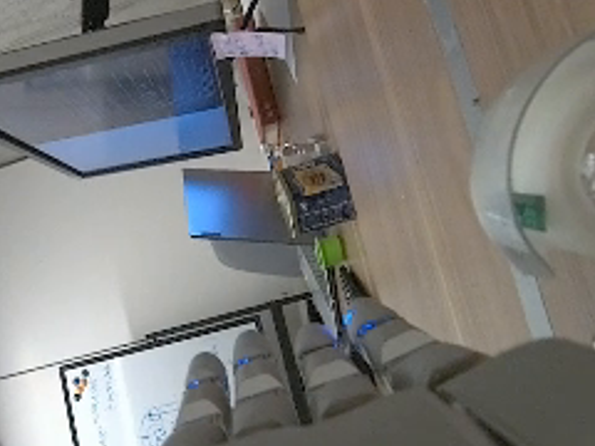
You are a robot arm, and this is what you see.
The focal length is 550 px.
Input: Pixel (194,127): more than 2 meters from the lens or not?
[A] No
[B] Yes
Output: A
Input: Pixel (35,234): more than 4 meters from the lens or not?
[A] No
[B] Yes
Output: A
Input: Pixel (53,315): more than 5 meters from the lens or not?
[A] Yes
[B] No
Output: B
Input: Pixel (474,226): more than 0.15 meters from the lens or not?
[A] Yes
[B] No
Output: A
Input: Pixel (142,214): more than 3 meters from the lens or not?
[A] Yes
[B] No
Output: B
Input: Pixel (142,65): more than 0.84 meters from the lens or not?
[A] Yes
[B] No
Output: B
